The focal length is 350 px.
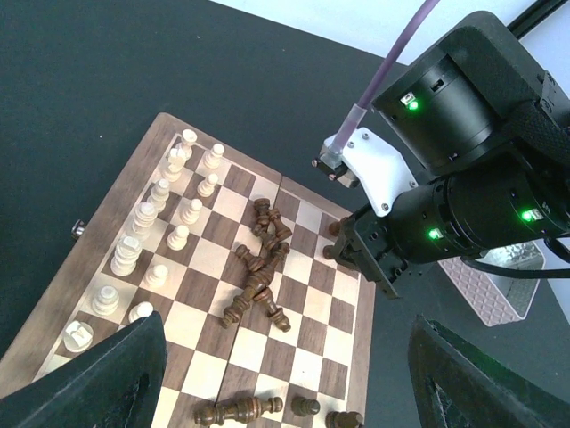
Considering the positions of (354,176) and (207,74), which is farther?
(207,74)

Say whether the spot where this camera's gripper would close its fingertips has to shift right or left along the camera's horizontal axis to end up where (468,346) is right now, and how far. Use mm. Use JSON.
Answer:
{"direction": "right", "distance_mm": 38}

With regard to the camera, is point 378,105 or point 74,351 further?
point 74,351

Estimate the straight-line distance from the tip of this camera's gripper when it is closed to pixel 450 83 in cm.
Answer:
14.8

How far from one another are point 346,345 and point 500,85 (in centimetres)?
26.4

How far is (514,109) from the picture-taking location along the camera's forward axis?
0.165 meters

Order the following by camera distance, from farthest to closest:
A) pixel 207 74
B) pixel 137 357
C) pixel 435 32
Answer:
1. pixel 435 32
2. pixel 207 74
3. pixel 137 357

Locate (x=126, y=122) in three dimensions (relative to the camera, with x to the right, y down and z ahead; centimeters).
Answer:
(-16.3, -9.6, 35.5)

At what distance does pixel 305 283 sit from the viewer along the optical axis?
0.349 metres

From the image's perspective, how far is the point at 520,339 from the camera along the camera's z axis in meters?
0.525

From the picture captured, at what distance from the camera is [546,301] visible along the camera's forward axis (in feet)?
1.998

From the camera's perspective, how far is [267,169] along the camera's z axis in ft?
1.266

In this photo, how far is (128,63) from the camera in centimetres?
38.7

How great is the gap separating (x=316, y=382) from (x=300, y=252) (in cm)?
12.2

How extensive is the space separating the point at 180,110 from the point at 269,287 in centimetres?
22.4

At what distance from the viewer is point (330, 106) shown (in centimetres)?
53.6

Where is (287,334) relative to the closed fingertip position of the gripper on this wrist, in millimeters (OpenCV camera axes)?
(0, 74, 220)

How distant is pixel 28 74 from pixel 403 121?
13.67 inches

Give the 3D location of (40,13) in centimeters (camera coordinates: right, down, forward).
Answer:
(-25.6, -21.1, 36.0)

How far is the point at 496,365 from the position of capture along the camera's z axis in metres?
0.066

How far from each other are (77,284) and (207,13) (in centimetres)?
41.4

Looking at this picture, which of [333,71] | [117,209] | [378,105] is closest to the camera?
[378,105]

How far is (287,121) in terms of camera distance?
47.2 centimetres

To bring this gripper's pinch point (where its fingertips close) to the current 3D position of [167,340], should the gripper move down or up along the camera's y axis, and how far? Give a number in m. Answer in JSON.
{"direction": "down", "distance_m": 0.062}

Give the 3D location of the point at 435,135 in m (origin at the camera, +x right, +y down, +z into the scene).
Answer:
(0.079, -0.042, 0.183)

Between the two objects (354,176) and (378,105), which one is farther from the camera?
(354,176)

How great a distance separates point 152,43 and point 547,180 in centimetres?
42.5
